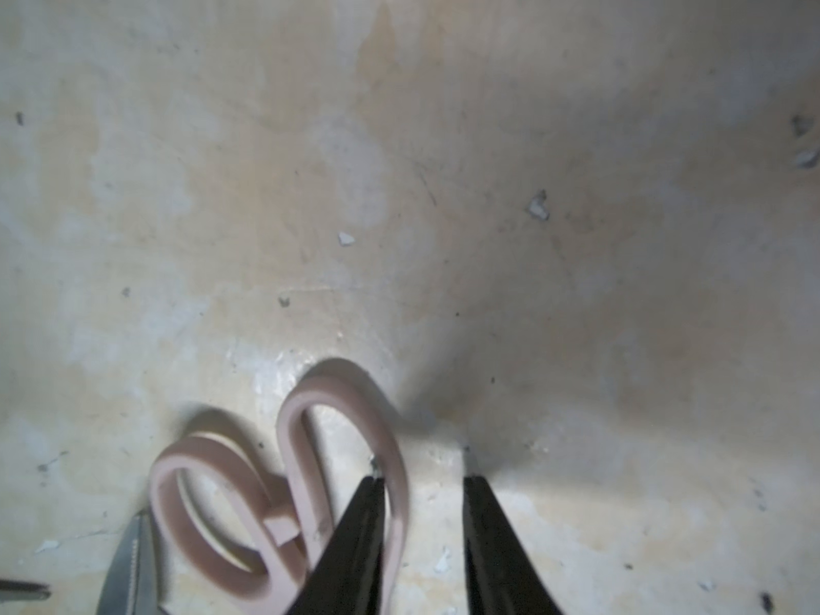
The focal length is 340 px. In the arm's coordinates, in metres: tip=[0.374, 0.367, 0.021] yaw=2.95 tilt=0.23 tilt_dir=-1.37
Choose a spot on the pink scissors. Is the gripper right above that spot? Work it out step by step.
Pink scissors: at (264, 594)
Where the gripper would land: (417, 478)
Error right in the picture ≈ -0.048 m
Error up in the picture ≈ -0.039 m
Picture right, in the arm's axes = (cos(yaw), sin(yaw)) = (cos(2.95), sin(2.95)) = (-0.982, 0.190)
Picture up, in the arm's axes = (-sin(yaw), cos(yaw)) = (-0.190, -0.982)
Move = error right * picture right + error up * picture up = -0.048 * (-0.982, 0.190) + (-0.039) * (-0.190, -0.982) = (0.055, 0.029) m
Target = tip + move = (0.374, 0.367) + (0.055, 0.029) = (0.429, 0.396) m
Length of the move = sqrt(0.055^2 + 0.029^2) = 0.062 m
Lined up (within 0.02 m)? 0.062 >= 0.02, so no
